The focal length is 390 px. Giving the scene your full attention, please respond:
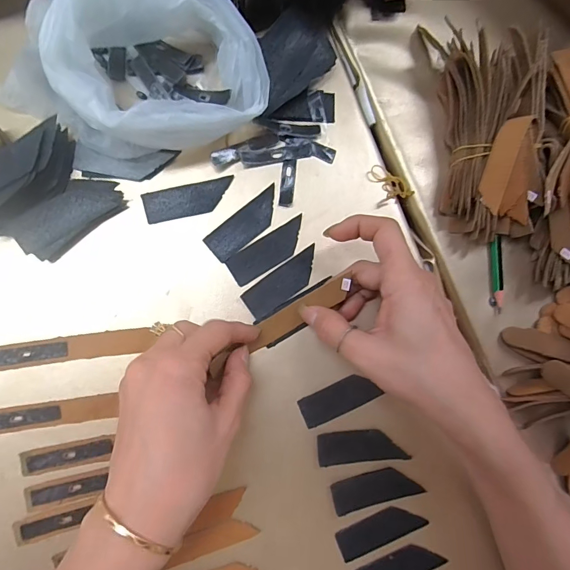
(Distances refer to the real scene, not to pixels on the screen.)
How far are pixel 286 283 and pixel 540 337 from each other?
19.6 centimetres

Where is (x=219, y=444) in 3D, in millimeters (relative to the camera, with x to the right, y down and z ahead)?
(-36, 89, 214)

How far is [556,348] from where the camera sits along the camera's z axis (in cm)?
28.5

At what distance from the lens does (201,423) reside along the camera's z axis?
0.665 ft

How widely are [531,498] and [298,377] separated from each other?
0.506ft

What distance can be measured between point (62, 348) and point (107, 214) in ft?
0.315

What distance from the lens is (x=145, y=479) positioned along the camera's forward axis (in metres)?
0.190

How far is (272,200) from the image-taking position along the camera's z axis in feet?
0.947

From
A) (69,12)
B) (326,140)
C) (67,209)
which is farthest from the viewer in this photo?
(326,140)

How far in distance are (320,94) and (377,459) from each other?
274 millimetres

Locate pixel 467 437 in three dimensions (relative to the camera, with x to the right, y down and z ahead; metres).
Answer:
(0.100, 0.084, 0.210)

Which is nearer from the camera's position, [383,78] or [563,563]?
[563,563]

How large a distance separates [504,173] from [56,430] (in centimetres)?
34.8

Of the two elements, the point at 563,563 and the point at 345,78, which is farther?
the point at 345,78

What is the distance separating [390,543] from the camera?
27.8 centimetres

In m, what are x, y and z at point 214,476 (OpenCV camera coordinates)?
(-0.038, 0.103, 0.207)

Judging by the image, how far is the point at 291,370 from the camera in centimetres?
28.0

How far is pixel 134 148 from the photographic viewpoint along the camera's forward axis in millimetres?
264

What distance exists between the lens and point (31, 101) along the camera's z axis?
26.6 cm

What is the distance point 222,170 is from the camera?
0.945 ft

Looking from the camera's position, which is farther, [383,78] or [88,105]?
[383,78]

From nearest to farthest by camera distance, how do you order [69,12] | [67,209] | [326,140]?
[69,12], [67,209], [326,140]

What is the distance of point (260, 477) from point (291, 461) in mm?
25
